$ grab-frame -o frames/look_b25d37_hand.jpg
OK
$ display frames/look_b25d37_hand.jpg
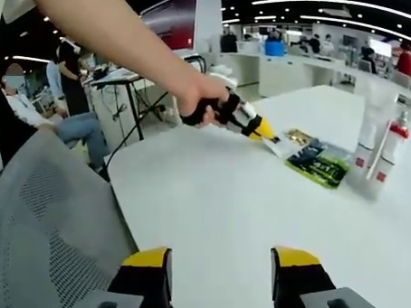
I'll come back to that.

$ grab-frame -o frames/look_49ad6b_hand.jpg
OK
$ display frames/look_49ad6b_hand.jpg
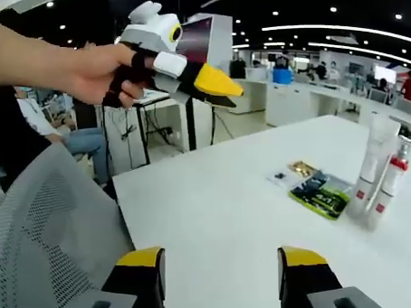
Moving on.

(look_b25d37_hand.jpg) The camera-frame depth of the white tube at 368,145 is 0.22m.
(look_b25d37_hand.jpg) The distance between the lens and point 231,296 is 0.16m.
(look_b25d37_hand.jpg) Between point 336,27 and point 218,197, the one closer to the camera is point 218,197.
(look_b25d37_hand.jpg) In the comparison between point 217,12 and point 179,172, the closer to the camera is point 179,172.
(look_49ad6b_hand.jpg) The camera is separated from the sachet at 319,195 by 0.33m.
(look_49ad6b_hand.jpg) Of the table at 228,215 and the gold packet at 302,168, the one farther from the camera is the gold packet.
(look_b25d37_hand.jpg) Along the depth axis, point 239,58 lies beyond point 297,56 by 0.44m.
